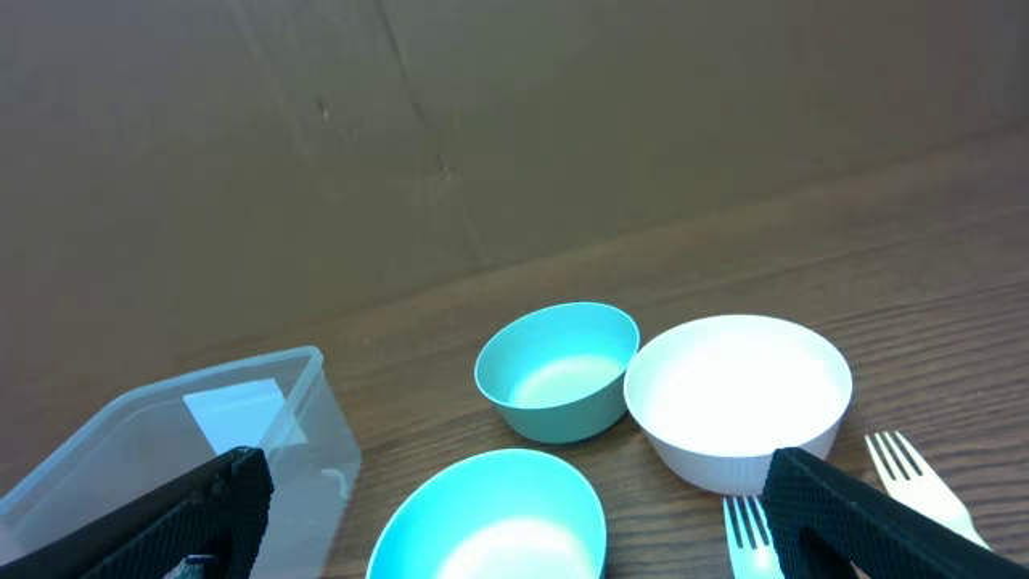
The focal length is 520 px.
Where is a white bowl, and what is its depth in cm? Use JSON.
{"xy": [737, 380], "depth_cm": 33.3}
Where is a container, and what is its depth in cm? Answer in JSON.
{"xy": [254, 401], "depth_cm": 39.2}
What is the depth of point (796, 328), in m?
0.306
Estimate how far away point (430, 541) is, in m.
0.291
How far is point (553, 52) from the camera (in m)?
0.528
